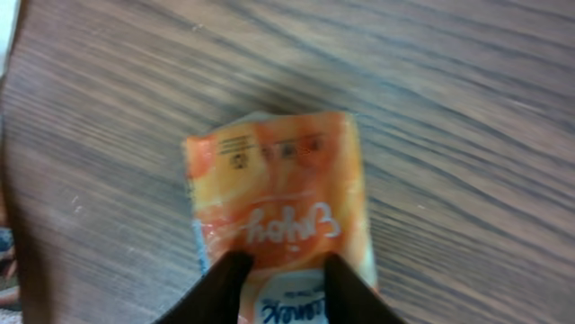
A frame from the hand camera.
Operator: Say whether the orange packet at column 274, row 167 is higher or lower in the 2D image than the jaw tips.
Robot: higher
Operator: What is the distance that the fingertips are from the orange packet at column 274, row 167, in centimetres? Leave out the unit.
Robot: 3.4
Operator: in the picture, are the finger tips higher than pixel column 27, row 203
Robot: no
